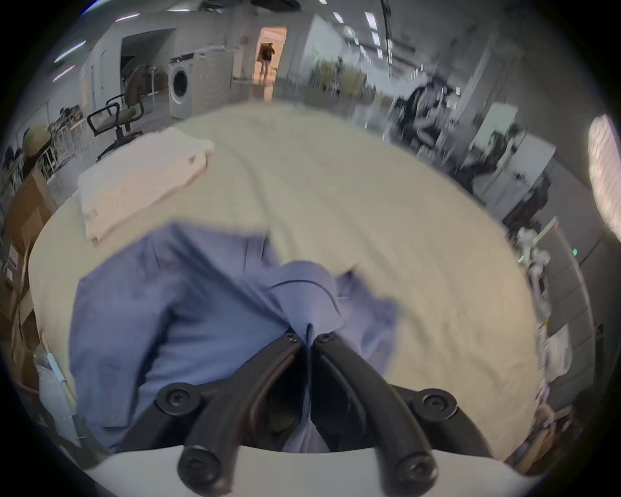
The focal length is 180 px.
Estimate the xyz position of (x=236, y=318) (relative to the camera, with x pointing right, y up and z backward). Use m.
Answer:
(-0.061, -0.057, -0.136)

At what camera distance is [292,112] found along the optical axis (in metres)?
0.641

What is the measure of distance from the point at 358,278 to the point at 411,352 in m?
0.126

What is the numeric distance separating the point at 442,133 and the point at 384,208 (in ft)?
13.448

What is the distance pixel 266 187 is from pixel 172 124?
7.169 ft

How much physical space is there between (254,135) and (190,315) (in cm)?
44.2

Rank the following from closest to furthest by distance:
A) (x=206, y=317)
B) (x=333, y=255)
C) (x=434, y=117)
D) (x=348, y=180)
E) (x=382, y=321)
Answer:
1. (x=206, y=317)
2. (x=382, y=321)
3. (x=333, y=255)
4. (x=348, y=180)
5. (x=434, y=117)

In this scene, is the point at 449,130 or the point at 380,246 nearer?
the point at 380,246

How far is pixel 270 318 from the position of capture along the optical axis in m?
0.140

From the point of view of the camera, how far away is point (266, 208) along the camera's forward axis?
0.256 metres

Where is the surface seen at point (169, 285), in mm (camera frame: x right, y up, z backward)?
(-127, -33, -131)

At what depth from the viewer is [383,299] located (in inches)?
8.88

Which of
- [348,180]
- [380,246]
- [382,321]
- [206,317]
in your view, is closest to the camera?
[206,317]

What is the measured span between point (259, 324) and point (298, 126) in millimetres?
609

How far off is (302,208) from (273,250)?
93 mm

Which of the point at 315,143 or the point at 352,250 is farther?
the point at 315,143

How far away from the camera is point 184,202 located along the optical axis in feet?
0.721

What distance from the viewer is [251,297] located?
14.5cm

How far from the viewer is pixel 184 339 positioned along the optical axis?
4.56 inches

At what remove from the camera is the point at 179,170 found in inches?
9.37

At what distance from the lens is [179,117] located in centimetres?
138.6

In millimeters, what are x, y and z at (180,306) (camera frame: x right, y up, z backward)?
(-114, -50, -130)
